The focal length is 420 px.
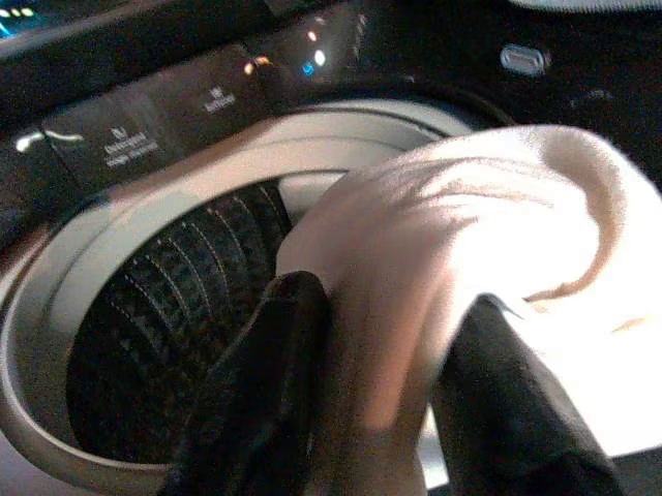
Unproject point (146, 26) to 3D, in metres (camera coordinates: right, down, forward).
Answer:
(-0.145, -0.171, 0.318)

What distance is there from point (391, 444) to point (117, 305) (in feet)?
1.565

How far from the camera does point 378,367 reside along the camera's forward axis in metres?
0.069

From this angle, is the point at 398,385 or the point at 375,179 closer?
the point at 398,385

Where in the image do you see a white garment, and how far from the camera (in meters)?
(445, 237), 0.072 meters

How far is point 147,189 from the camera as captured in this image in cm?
43.1

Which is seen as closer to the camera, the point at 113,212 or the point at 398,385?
the point at 398,385

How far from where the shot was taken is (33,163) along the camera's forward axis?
0.337 metres

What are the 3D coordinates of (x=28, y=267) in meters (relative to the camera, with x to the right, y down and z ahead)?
(-0.272, 0.016, 0.368)

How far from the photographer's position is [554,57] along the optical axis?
0.308 metres

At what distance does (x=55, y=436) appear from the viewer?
10.64 inches

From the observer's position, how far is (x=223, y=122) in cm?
42.0

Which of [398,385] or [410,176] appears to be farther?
[410,176]

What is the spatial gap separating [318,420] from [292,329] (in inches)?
0.78

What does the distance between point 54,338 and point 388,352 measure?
0.402 m

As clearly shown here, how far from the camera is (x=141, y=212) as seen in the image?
0.447 metres

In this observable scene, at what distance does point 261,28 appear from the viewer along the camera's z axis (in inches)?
14.81

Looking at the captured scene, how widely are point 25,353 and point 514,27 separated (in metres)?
0.462
